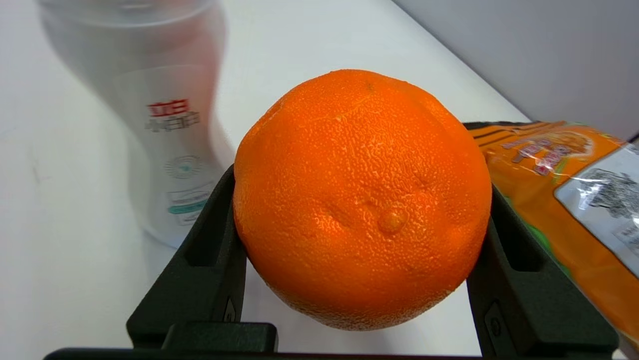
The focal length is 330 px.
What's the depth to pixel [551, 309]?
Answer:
6.8 centimeters
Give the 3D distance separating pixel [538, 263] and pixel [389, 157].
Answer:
5.1 centimeters
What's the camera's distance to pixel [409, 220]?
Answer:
7.3 centimeters
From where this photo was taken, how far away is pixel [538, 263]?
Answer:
8.0 centimeters
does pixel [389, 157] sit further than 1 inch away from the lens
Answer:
Yes
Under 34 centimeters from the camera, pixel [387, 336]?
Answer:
Yes
